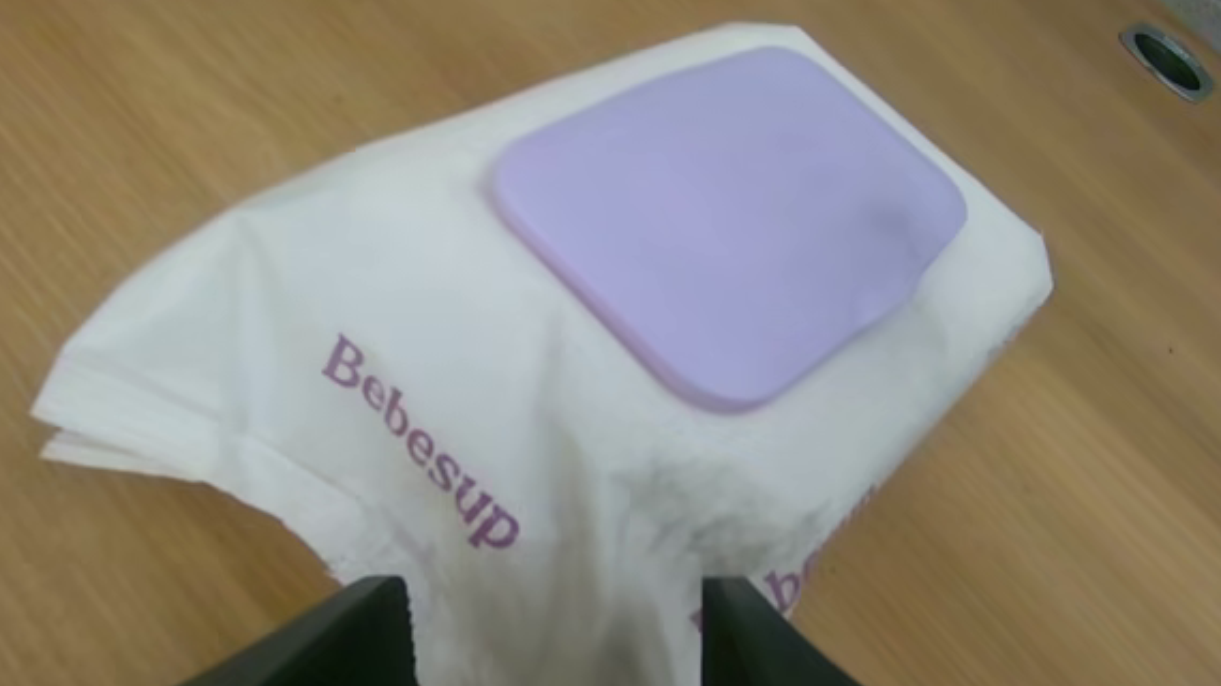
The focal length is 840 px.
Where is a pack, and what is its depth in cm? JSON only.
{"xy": [375, 412], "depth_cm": 13.4}
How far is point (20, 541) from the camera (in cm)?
15.4
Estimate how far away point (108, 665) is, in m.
0.150
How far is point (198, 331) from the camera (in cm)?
13.7
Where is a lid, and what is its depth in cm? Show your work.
Location: (725, 219)
Edge pixels: (621, 93), (858, 334)
Size in the image = √((858 - 621)² + (334 - 93)²) = 338 px
Real size ≈ 6.9 cm
Depth = focal length · real size / size in the image = 840 · 6.9 / 338 = 17.1 cm
